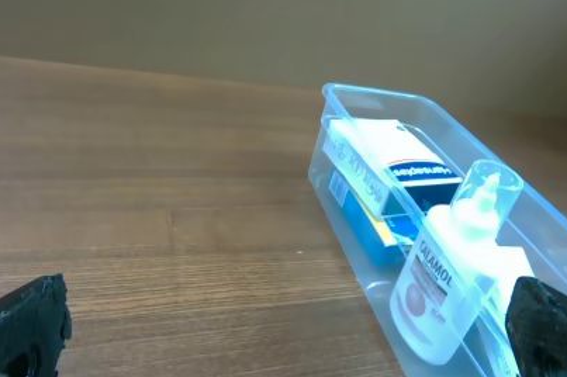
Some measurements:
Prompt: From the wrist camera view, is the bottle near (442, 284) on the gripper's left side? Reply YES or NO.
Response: NO

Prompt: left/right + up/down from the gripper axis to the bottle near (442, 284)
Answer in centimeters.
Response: right by 9 / down by 13

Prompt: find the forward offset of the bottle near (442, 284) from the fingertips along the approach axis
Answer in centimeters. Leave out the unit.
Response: 13

